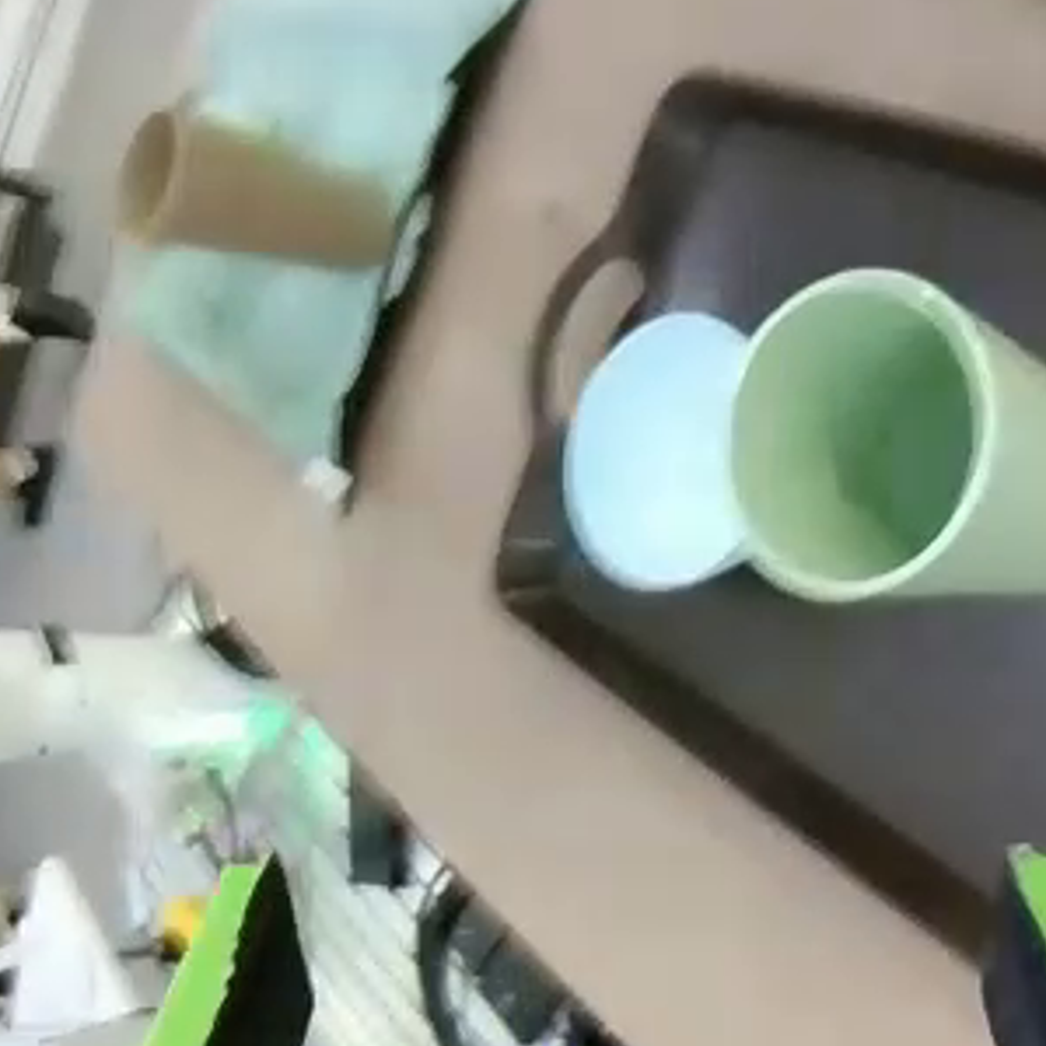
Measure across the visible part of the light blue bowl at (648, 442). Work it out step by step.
Physical size ≈ 11.3 cm
Edges: (652, 589), (657, 320)
Size in pixels = sqrt((657 - 652)^2 + (589 - 320)^2) = 269 px
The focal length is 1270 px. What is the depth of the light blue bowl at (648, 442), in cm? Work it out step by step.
Distance = focal length * physical size / size in pixels = 1270 * 11.3 / 269 = 53.3 cm
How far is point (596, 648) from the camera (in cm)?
60.0
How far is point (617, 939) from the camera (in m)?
0.593
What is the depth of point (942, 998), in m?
0.467
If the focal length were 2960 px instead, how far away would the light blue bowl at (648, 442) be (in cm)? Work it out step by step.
Distance = focal length * physical size / size in pixels = 2960 * 11.3 / 269 = 124.3 cm
